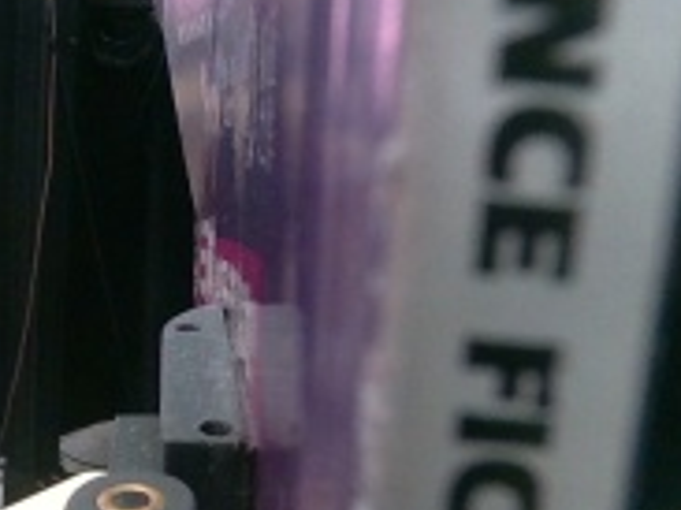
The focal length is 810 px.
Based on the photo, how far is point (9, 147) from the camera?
54.79 inches

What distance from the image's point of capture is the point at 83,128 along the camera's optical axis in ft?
4.73

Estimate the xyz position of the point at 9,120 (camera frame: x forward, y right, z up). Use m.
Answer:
(1.382, -0.589, 0.244)

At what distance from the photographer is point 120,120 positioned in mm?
1503

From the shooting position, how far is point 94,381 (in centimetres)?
160.6

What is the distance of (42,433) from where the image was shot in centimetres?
149.6

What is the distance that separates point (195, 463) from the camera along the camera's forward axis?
8.4 cm

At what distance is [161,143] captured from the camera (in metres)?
1.55

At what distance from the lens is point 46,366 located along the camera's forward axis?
1474 millimetres

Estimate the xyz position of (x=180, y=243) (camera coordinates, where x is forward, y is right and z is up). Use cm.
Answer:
(158.5, -31.8, 2.3)

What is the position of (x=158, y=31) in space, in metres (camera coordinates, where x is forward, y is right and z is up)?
(1.468, -0.333, 0.407)

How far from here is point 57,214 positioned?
56.04 inches
